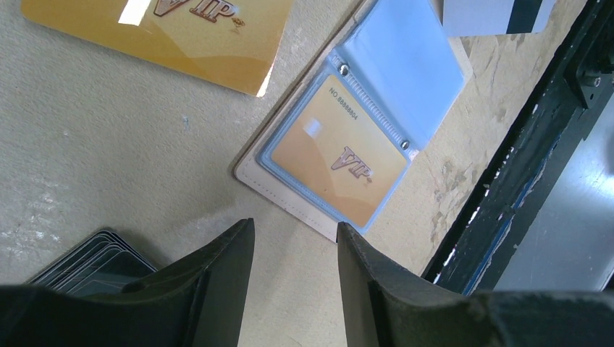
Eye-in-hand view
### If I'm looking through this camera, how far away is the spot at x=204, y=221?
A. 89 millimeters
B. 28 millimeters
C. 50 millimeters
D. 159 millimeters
D

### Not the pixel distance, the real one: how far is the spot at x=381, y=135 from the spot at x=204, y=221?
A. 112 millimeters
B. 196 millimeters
A

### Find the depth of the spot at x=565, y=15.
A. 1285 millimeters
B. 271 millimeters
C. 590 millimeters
B

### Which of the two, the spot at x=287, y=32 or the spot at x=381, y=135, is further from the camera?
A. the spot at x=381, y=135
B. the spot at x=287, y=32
A

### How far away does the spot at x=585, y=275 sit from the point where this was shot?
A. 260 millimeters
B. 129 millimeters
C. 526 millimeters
C

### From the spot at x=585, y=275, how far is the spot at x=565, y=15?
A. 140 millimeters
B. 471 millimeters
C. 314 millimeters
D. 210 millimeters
B

